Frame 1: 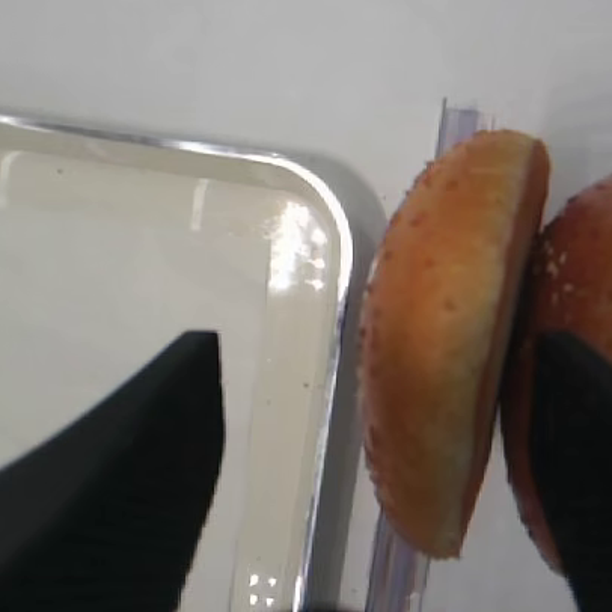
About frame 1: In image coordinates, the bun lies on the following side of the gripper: right.
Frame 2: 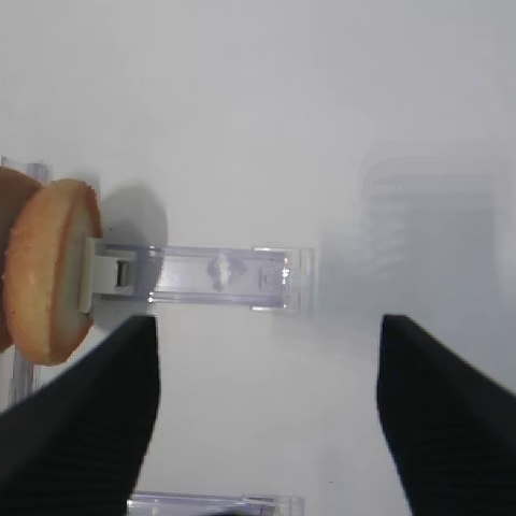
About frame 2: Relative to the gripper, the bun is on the left.
